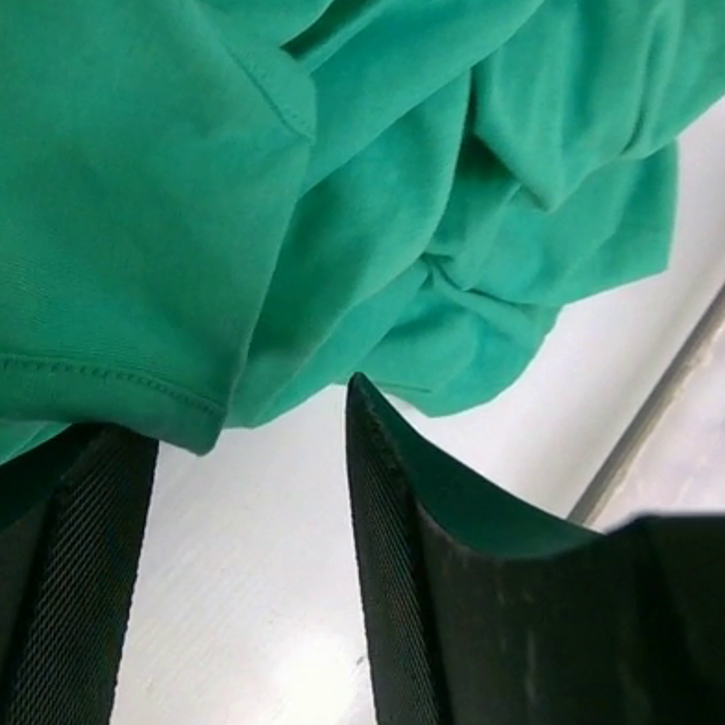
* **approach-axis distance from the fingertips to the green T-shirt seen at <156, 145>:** 0.6 centimeters
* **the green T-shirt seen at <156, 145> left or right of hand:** Left
